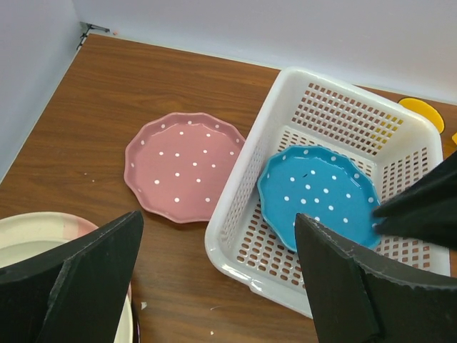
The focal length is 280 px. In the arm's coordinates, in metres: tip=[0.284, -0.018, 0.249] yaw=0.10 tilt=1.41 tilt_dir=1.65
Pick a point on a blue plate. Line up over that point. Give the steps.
Blue plate: at (315, 181)
Where the gripper would land: (196, 295)
Gap right in the image ~ 0.177 m
Gap up in the image ~ 0.170 m
Image right, in the arm's axes = (cos(yaw), sin(yaw)) = (cos(0.10), sin(0.10)) = (0.995, 0.100)
Image up, in the arm's axes = (-sin(yaw), cos(yaw)) = (-0.100, 0.995)
Move = gap right * image right + gap up * image up = 0.177 * (0.995, 0.100) + 0.170 * (-0.100, 0.995) = (0.159, 0.187) m
Goal = tip + move = (0.284, -0.018) + (0.159, 0.187) = (0.443, 0.169) m
Length of the move = sqrt(0.159**2 + 0.187**2) = 0.245 m
Lined up before the move (within 0.02 m)? 0.245 >= 0.02, so no
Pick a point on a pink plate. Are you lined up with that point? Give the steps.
Pink plate: at (181, 156)
Where the gripper would land: (196, 295)
Gap right in the image ~ -0.036 m
Gap up in the image ~ 0.198 m
Image right, in the arm's axes = (cos(yaw), sin(yaw)) = (cos(0.10), sin(0.10)) = (0.995, 0.100)
Image up, in the arm's axes = (-sin(yaw), cos(yaw)) = (-0.100, 0.995)
Move = gap right * image right + gap up * image up = -0.036 * (0.995, 0.100) + 0.198 * (-0.100, 0.995) = (-0.056, 0.193) m
Goal = tip + move = (0.284, -0.018) + (-0.056, 0.193) = (0.228, 0.175) m
Length of the move = sqrt((-0.056)**2 + 0.193**2) = 0.201 m
Lined up (within 0.02 m)? 0.201 >= 0.02, so no
